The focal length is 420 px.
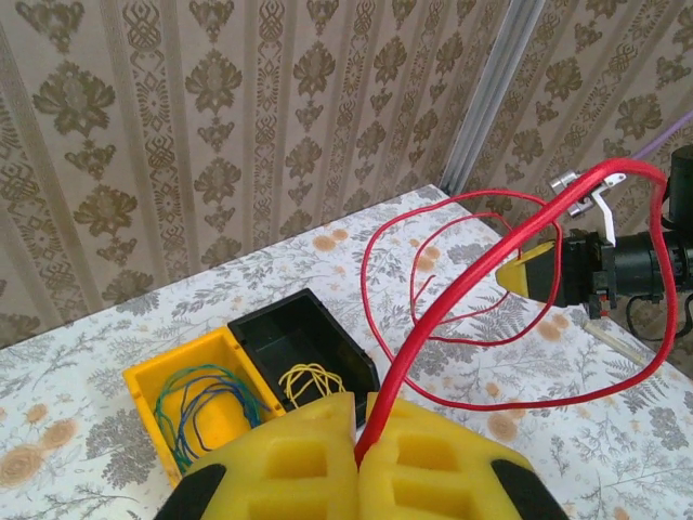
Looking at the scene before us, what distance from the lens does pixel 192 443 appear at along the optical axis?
470 mm

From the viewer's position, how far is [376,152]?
756 millimetres

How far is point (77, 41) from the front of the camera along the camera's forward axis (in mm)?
370

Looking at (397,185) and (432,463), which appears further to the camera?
(397,185)

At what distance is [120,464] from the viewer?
450 mm

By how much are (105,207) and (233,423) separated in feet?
0.963

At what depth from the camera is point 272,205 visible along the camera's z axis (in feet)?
2.197

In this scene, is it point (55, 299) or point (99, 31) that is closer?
point (99, 31)

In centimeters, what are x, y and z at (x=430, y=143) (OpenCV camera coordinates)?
(16.2, -23.7, 85.4)

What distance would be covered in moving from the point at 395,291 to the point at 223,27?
449 millimetres

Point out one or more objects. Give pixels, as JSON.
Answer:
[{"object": "cable", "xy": [476, 271]}]

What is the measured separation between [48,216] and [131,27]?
8.58 inches

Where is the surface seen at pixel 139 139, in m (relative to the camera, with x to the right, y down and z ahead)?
(-0.233, -0.134, 0.463)

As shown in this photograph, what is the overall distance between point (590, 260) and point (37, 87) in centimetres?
52.4

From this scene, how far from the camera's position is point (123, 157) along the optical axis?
464 millimetres

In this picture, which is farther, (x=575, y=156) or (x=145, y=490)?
(x=575, y=156)

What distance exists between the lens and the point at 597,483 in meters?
0.532

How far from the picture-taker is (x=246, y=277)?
0.666m
